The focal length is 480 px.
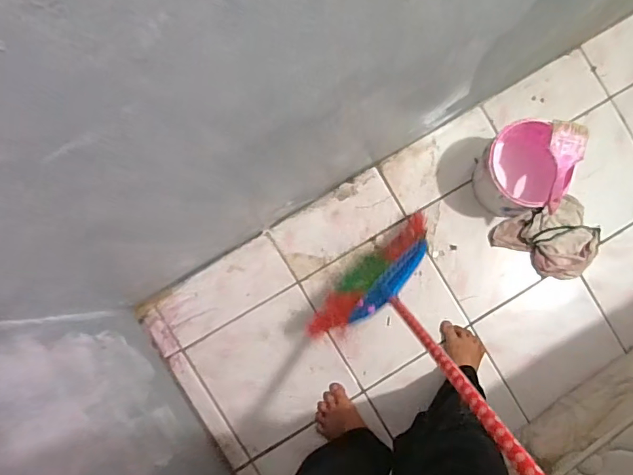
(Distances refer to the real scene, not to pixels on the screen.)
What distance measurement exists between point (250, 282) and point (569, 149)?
2.339 feet

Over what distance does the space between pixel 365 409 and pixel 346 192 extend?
47.9 centimetres

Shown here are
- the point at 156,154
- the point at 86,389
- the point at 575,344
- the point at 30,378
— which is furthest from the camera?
the point at 575,344

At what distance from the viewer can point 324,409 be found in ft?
3.355

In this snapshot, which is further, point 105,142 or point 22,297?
point 22,297

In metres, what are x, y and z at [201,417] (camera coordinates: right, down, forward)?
(-0.232, 0.384, 1.048)

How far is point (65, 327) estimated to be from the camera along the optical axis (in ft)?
2.760

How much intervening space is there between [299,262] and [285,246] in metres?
0.045

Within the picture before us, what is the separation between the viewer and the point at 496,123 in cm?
104.8

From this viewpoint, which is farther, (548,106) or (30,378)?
(548,106)

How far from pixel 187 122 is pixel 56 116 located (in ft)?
0.409

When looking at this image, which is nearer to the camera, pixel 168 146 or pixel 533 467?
pixel 533 467

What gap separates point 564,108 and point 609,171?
0.183 m

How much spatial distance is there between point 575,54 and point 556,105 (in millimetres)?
131

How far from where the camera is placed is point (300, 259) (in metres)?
1.076

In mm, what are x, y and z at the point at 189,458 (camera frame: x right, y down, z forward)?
(-221, 405, 901)

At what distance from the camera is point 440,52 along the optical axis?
27.26 inches

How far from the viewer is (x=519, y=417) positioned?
970mm

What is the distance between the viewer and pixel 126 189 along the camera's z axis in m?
0.568

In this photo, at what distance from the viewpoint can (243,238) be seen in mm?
1075

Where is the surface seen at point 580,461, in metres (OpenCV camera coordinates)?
(0.447, 0.382, 0.712)

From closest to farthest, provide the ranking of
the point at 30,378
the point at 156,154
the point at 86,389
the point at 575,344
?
the point at 156,154
the point at 30,378
the point at 86,389
the point at 575,344

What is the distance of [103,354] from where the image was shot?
901 mm
